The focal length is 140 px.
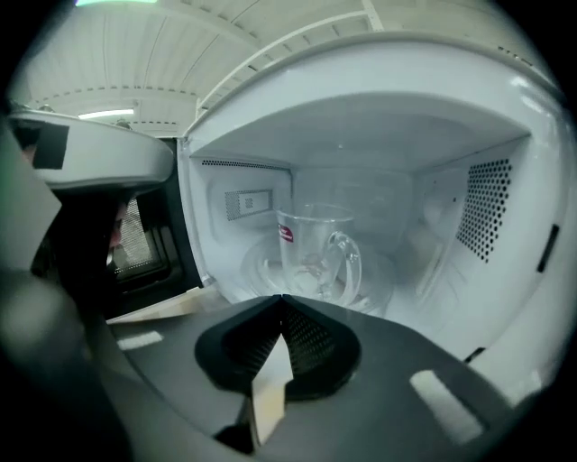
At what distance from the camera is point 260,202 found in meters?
0.307

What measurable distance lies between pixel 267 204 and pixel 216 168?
0.160m

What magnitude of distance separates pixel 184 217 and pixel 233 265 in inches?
4.27

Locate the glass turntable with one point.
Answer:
(383, 270)

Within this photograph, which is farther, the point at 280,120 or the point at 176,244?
the point at 176,244

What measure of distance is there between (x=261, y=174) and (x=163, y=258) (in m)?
0.233

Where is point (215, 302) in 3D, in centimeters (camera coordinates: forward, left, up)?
(19.2, 11.7, -12.1)

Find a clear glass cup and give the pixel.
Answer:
(315,253)

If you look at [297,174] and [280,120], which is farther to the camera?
[297,174]

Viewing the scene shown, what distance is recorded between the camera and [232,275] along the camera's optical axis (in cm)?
19.7

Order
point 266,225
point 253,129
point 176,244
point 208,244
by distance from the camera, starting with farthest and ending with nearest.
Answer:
1. point 266,225
2. point 208,244
3. point 176,244
4. point 253,129

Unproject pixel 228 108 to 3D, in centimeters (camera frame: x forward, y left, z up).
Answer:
(7.5, 4.2, 8.7)

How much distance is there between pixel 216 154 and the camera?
0.520 ft

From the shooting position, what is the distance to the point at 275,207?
1.136ft

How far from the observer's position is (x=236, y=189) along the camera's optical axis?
0.799 ft

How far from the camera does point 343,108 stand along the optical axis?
52 mm

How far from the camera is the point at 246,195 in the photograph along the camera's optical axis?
0.270m

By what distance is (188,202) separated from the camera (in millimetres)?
163

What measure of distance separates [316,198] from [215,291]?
300 millimetres
